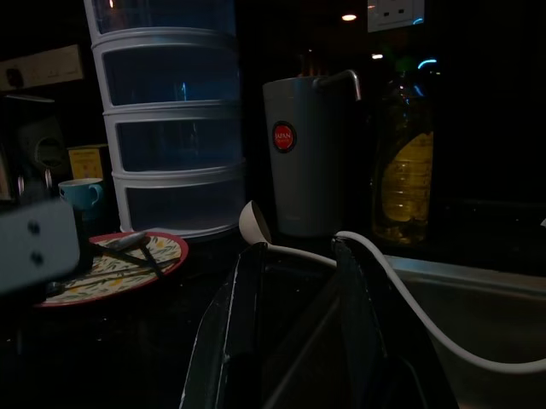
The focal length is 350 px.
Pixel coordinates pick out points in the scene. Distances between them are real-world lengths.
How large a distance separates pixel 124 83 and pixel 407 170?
0.444 m

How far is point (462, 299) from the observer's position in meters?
0.431

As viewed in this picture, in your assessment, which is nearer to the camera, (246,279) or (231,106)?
(246,279)

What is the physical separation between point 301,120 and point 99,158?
49.1 centimetres

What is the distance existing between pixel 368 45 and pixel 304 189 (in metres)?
0.244

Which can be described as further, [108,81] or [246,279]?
[108,81]

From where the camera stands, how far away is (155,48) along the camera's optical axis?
47.7cm

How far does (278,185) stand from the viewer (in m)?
0.532

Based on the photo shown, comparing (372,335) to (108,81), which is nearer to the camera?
(372,335)

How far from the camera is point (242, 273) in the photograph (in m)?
0.086

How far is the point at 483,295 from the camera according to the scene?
1.379 ft

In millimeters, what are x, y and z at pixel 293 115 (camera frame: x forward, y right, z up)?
(487, 27, 118)

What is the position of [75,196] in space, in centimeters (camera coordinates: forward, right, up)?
(67.2, -39.4, 0.3)

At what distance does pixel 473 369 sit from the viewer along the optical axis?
420 mm

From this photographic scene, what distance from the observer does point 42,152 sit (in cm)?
72.1

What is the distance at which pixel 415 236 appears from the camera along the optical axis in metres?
0.495

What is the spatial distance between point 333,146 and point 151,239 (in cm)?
30.3
